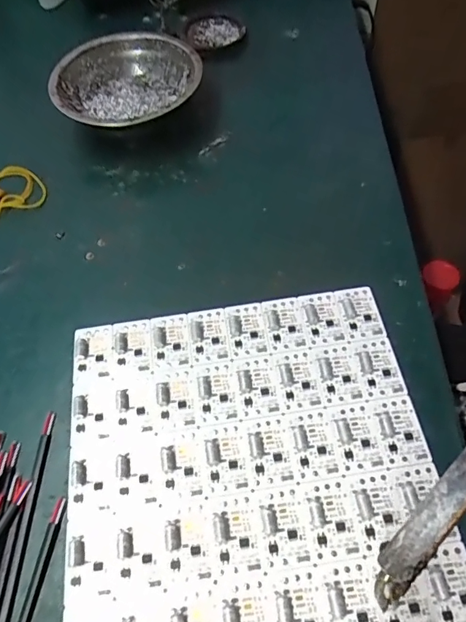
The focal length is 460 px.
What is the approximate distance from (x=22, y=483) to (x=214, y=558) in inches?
4.53

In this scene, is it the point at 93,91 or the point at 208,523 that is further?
the point at 93,91

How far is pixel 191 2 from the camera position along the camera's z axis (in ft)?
1.58

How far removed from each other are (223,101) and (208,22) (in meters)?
0.12

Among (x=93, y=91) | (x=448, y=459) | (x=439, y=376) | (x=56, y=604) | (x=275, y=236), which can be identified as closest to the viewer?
(x=56, y=604)

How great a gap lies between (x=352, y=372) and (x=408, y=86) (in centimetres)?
68.9

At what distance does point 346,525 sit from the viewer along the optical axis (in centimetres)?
24.3

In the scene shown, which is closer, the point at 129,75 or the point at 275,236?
the point at 275,236

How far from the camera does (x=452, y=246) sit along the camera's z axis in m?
1.08

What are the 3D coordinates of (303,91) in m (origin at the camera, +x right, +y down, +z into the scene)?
(0.064, -0.198, 0.416)

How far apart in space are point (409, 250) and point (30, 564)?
0.30 m

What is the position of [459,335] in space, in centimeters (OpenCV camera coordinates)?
(23.1, 2.5, 47.1)

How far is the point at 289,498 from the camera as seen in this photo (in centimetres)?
25.2

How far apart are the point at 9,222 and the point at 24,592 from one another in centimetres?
25.7

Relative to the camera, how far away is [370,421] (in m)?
0.27

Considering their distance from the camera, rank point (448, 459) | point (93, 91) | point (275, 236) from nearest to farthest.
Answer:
point (448, 459)
point (275, 236)
point (93, 91)

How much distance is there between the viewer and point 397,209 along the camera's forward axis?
1.129 ft

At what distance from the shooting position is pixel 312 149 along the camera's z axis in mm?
389

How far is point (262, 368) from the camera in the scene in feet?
0.96

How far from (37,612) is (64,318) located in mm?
171

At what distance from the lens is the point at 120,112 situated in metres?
0.39

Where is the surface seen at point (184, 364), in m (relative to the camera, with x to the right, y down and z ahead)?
(-0.031, 0.034, 0.296)

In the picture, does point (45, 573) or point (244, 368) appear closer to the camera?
point (45, 573)
